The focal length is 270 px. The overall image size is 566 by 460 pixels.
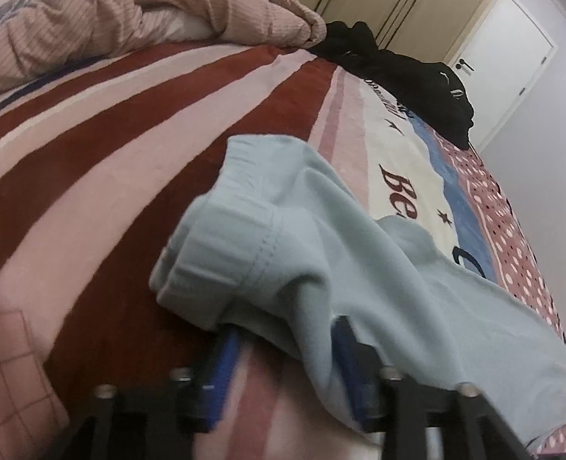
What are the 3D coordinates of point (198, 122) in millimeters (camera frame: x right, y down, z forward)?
(-81, -105, 238)

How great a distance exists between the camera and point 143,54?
1.168ft

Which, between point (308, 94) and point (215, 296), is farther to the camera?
point (308, 94)

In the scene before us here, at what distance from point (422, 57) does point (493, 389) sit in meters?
1.931

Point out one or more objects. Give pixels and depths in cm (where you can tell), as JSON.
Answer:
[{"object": "black garment", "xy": [410, 76], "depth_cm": 64.3}, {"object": "white door", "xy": [502, 55]}, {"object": "pink quilt", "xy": [113, 16]}, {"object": "striped bedspread", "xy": [70, 168], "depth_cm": 14.6}]

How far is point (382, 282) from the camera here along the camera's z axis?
13.9cm

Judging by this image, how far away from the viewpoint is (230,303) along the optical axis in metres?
0.104

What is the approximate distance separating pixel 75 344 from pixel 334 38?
98.8cm

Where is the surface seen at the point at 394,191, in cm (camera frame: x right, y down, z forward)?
(12.4, -4.5, 28.2)

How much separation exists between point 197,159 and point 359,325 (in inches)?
6.41

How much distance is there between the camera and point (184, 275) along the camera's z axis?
0.094 meters

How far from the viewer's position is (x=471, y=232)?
0.304 meters

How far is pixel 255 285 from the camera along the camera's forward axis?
0.098 metres

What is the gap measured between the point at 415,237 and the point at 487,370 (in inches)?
4.91

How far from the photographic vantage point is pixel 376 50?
715 mm

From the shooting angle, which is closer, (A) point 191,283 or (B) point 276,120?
(A) point 191,283

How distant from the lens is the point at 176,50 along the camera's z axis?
15.88 inches

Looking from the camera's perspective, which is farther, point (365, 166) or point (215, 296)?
point (365, 166)
